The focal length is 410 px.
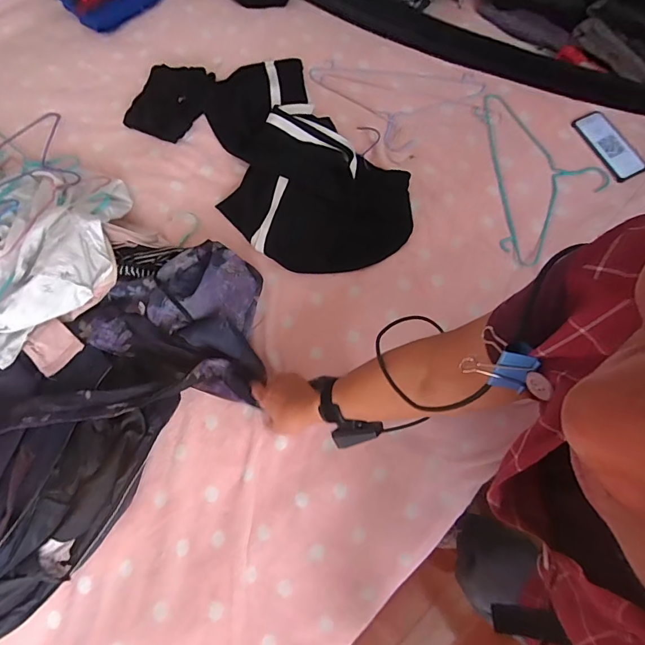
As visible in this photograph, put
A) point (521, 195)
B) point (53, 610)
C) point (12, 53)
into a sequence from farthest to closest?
point (12, 53) → point (521, 195) → point (53, 610)

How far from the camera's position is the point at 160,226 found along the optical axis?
2.648ft

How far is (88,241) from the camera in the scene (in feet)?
2.255

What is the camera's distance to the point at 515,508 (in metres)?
0.325

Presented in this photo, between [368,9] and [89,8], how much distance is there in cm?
67.3

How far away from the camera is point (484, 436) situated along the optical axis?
0.698 meters

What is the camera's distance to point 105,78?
0.964 m

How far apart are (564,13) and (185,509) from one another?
4.119ft

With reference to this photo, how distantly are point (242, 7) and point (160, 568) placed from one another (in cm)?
123.5

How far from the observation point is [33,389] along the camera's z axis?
0.662 m

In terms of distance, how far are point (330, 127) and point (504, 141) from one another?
380 mm

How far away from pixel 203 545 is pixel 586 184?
3.184 feet

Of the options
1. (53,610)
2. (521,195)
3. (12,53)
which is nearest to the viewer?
(53,610)

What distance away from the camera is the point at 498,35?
0.983 metres

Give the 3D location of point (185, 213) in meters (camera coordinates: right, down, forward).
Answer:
(-0.268, -0.212, 0.809)

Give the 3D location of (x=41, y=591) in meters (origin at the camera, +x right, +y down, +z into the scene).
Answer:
(-0.395, 0.378, 0.581)

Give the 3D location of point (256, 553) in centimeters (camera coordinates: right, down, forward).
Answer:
(-10.2, 35.7, 63.7)

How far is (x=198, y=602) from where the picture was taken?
2.032ft

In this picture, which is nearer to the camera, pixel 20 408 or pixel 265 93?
pixel 20 408

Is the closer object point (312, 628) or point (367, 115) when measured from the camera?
point (312, 628)

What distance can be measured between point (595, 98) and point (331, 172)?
61.4 centimetres

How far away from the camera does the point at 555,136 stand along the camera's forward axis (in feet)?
2.874

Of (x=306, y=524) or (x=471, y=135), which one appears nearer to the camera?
(x=306, y=524)
